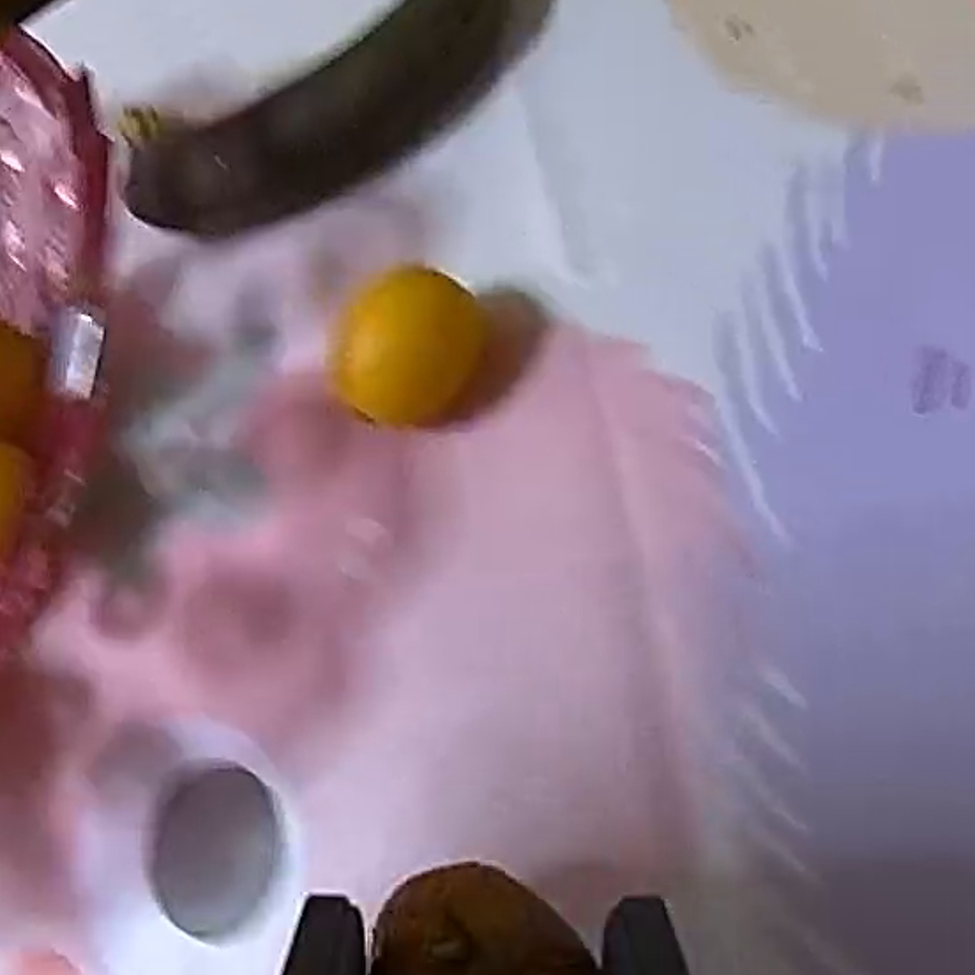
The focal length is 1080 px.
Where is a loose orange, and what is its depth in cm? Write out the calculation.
Pixel: (412, 345)
Edge pixels: (386, 428), (431, 269)
Span in pixels = sqrt((431 - 386)**2 + (428 - 269)**2) = 165 px
True span ~ 3.7 cm
Distance from the camera = focal length * true span / span in pixels = 1080 * 3.7 / 165 = 24.2 cm
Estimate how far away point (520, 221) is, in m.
0.251
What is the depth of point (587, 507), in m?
0.226
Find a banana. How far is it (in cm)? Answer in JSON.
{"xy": [329, 112], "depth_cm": 25.6}
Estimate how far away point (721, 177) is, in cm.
23.1
